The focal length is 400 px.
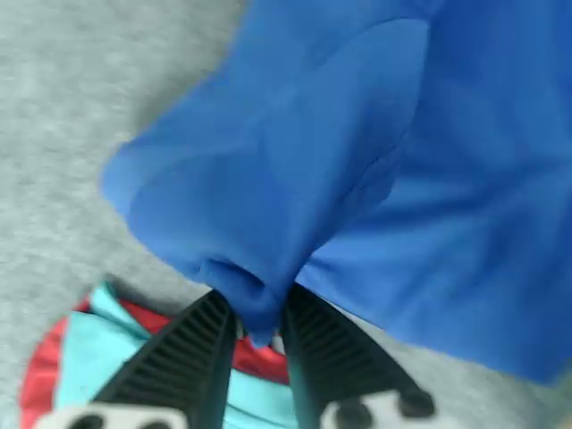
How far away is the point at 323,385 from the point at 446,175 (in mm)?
146

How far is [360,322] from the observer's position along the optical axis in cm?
24.4

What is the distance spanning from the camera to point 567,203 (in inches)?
7.73

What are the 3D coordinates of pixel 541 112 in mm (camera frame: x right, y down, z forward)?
(120, -49, 190)

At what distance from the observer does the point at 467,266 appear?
205 millimetres

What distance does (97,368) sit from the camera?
235mm

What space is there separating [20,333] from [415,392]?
0.303 meters

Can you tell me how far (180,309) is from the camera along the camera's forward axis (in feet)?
0.859

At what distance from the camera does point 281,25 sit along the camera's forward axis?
0.188m

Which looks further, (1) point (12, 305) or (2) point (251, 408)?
(1) point (12, 305)

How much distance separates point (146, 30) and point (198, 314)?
0.602 ft

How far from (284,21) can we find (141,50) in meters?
0.091

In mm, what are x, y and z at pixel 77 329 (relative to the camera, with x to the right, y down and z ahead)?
(-126, 69, 247)

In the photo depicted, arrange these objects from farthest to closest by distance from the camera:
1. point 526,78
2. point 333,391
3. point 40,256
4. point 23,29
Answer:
1. point 40,256
2. point 23,29
3. point 526,78
4. point 333,391

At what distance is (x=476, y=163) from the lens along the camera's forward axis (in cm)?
19.9

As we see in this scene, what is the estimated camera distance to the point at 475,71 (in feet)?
0.622

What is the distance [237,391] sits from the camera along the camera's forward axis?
218mm

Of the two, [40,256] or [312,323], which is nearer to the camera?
[312,323]

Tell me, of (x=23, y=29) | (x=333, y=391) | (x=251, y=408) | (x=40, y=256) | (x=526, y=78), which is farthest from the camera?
(x=40, y=256)

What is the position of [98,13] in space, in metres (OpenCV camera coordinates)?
(-0.105, -0.114, 0.229)

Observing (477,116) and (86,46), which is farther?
(86,46)

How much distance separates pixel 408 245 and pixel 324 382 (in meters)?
0.132

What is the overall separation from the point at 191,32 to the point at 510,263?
208 mm
